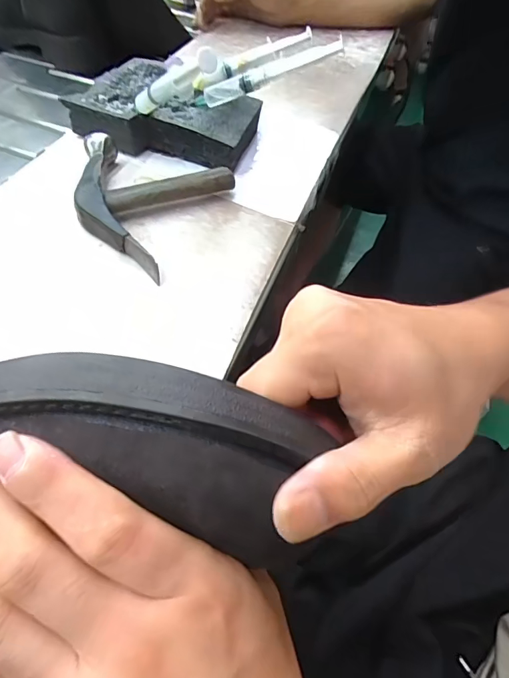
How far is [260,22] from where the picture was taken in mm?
656

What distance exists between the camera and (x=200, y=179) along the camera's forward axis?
36.0cm

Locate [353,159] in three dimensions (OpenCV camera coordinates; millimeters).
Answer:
(212, -386, 906)

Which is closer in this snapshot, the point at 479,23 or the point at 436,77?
the point at 479,23

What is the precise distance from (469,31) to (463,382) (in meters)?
0.587

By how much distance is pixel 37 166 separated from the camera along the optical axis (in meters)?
0.450

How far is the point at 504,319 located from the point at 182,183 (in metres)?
0.264

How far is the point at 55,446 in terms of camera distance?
14.3 cm

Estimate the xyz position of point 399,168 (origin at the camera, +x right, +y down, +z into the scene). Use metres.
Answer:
(0.323, -0.381, 0.940)

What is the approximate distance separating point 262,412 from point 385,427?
0.048 meters

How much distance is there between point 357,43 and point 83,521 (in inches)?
29.26

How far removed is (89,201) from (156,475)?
0.259 metres

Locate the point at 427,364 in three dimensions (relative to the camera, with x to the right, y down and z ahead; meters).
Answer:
(0.068, 0.010, 0.165)

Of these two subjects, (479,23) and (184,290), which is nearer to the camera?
(184,290)

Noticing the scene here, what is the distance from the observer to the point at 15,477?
13.0cm

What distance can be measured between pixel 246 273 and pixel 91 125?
0.731ft

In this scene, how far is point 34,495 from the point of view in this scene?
0.129 m

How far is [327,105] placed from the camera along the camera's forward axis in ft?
1.671

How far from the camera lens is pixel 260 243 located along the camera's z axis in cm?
35.1

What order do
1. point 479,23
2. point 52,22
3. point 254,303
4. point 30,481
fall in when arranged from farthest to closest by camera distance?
point 52,22, point 479,23, point 254,303, point 30,481

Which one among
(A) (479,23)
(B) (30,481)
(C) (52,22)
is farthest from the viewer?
(C) (52,22)

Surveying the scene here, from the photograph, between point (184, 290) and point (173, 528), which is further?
point (184, 290)

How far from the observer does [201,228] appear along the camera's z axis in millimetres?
355
